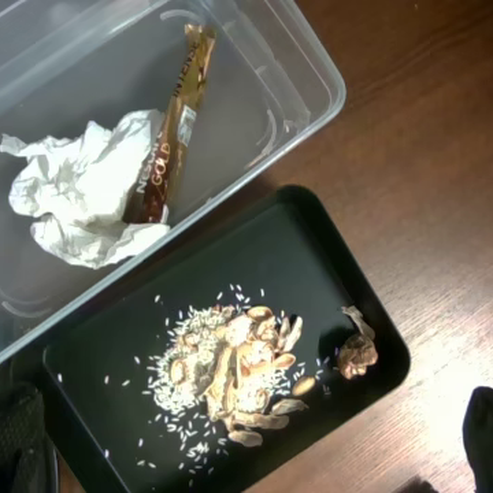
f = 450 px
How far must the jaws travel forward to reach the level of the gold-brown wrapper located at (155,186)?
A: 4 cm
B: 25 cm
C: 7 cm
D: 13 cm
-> B
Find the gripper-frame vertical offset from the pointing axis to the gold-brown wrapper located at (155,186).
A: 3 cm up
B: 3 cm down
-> B
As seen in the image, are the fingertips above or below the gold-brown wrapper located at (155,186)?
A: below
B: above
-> A
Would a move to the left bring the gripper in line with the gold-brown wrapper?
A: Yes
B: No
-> A
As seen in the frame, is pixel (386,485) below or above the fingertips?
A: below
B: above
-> A
